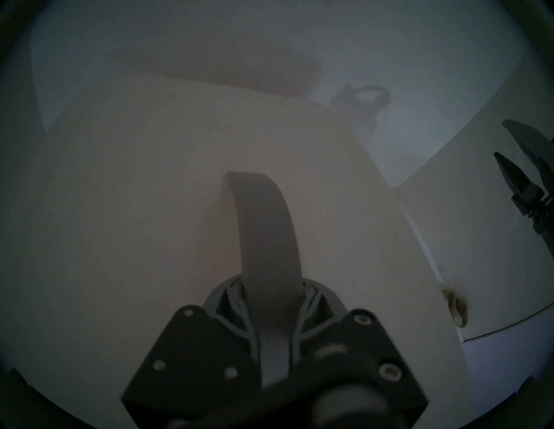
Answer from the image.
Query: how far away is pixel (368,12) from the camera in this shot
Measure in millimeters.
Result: 258 mm
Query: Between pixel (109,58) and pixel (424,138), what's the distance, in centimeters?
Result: 71 cm
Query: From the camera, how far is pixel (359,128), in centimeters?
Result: 46 cm
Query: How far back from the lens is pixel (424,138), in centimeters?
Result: 52 cm
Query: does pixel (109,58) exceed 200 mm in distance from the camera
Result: Yes
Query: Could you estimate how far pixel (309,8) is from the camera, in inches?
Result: 10 in
